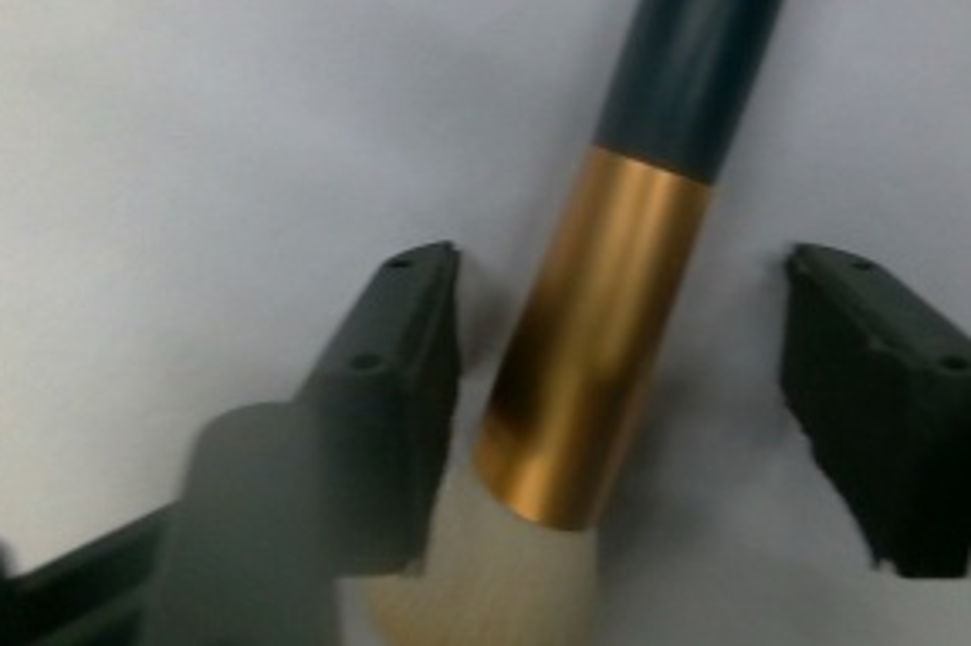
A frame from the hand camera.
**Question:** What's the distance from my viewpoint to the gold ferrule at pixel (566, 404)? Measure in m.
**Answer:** Roughly 0.09 metres from the viewpoint.

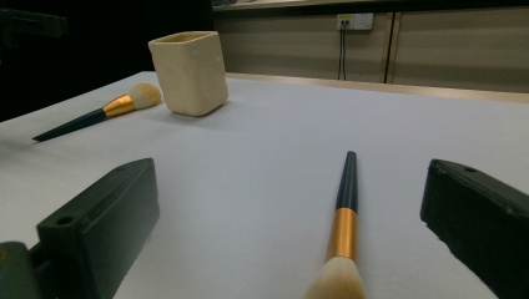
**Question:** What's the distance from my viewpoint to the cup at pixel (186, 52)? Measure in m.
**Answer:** Roughly 0.35 metres from the viewpoint.

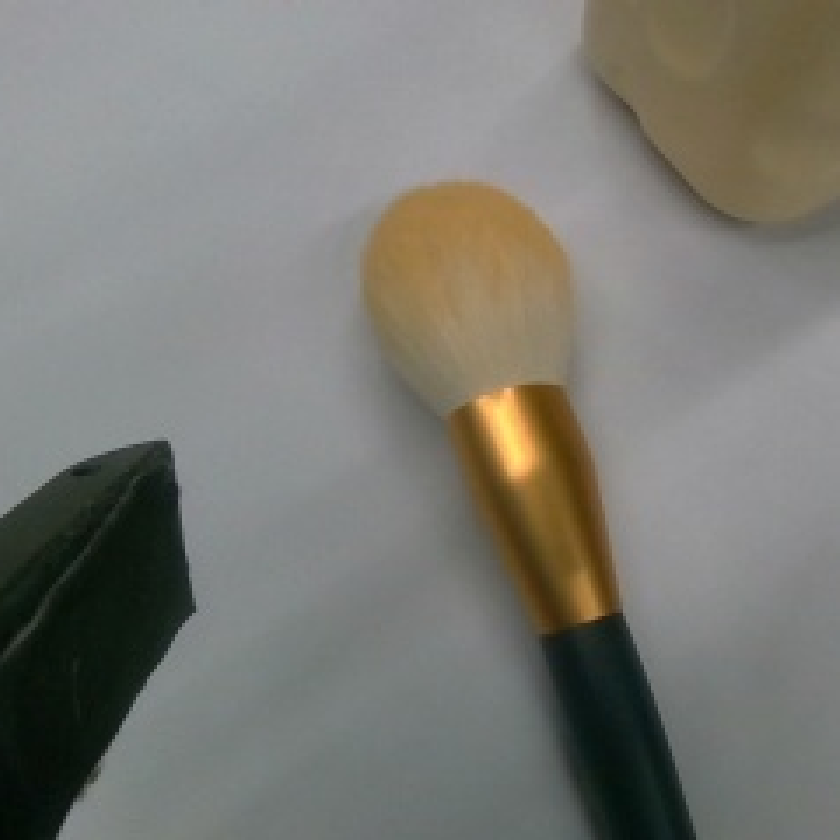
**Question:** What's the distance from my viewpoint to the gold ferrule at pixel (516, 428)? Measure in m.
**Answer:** Roughly 0.14 metres from the viewpoint.

